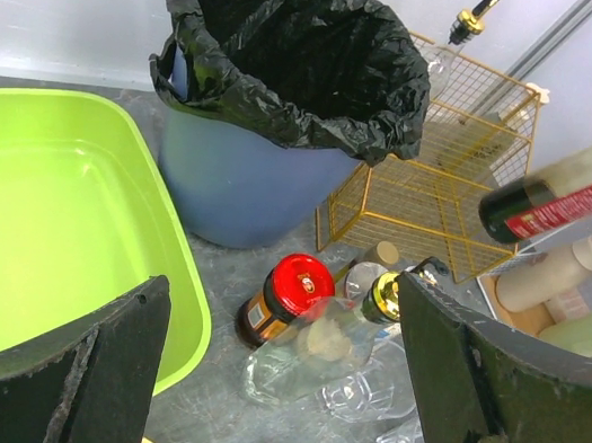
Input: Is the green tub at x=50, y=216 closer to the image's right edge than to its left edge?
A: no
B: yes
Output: A
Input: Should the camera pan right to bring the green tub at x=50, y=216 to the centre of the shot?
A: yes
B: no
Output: B
